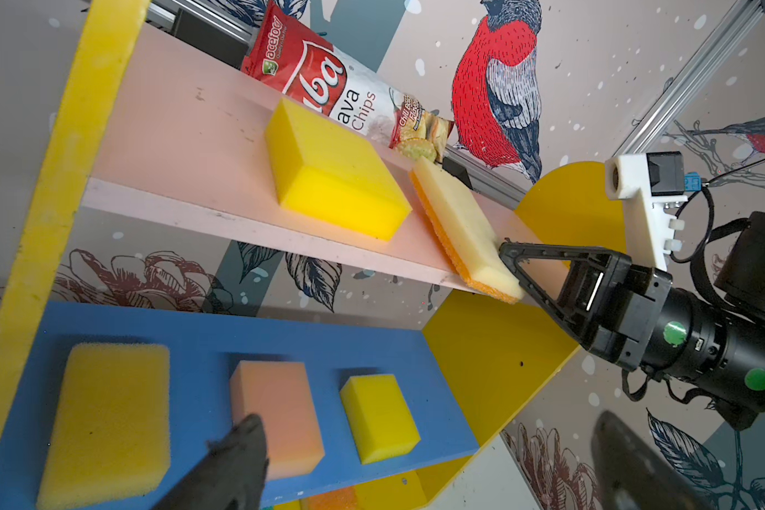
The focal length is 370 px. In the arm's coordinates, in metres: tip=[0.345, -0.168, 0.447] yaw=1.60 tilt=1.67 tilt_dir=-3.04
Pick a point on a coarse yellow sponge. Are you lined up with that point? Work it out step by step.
Coarse yellow sponge: pixel (110, 440)
Going straight down, the gripper lands: below the picture
Error right in the picture ≈ -0.107 m
Error up in the picture ≈ 0.137 m
Picture right, in the arm's axes = (cos(yaw), sin(yaw)) = (cos(1.60), sin(1.60)) = (-0.029, 1.000)
Picture up, in the arm's axes = (-sin(yaw), cos(yaw)) = (-1.000, -0.029)
Move = error right × picture right + error up × picture up = -0.107 × (-0.029, 1.000) + 0.137 × (-1.000, -0.029) = (-0.134, -0.111) m
Goal = tip + move = (0.345, -0.168) + (-0.134, -0.111) = (0.211, -0.279) m
Distance to move = √((-0.134)² + (-0.111)²) = 0.174 m
Lined up (within 0.02 m)? 0.174 ≥ 0.02, so no
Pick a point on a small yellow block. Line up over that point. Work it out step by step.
Small yellow block: pixel (386, 436)
Going straight down, the gripper lands: below the picture
Error right in the picture ≈ 0.116 m
Error up in the picture ≈ 0.245 m
Picture right, in the arm's axes = (cos(yaw), sin(yaw)) = (cos(1.60), sin(1.60)) = (-0.029, 1.000)
Picture up, in the arm's axes = (-sin(yaw), cos(yaw)) = (-1.000, -0.029)
Move = error right × picture right + error up × picture up = 0.116 × (-0.029, 1.000) + 0.245 × (-1.000, -0.029) = (-0.248, 0.109) m
Goal = tip + move = (0.345, -0.168) + (-0.248, 0.109) = (0.097, -0.059) m
Distance to move = √((-0.248)² + 0.109²) = 0.271 m
Lined up already (within 0.02 m)? 0.271 ≥ 0.02, so no
